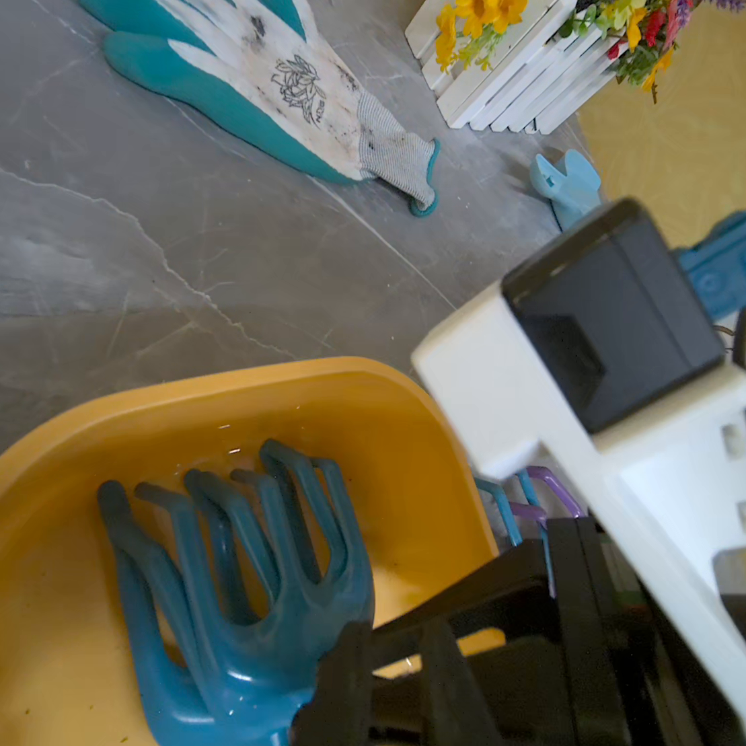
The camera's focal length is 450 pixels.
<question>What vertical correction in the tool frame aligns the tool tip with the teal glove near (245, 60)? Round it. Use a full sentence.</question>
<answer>In the end effector frame, the vertical misalignment between the approach axis and the teal glove near (245, 60) is 5 inches up.</answer>
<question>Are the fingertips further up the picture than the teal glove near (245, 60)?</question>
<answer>No.</answer>
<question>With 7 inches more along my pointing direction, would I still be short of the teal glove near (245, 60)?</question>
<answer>Yes.</answer>
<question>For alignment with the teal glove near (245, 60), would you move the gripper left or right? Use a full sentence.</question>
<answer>To center on the teal glove near (245, 60), the arm must translate left.</answer>
